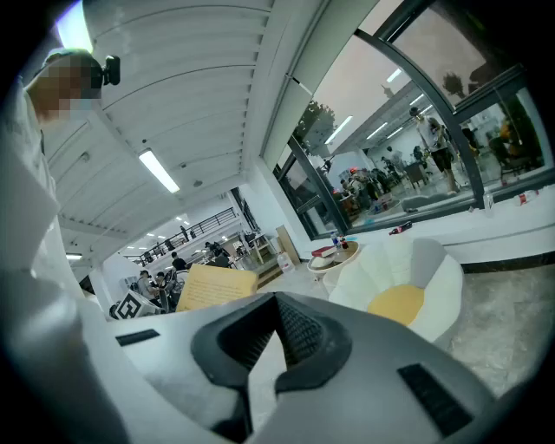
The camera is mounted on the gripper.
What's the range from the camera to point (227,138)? 2.068 m
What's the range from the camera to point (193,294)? 0.223 m
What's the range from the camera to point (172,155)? 1.627 m
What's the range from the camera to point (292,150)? 1.886 m
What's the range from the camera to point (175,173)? 2.031 m
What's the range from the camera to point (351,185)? 1.663 m
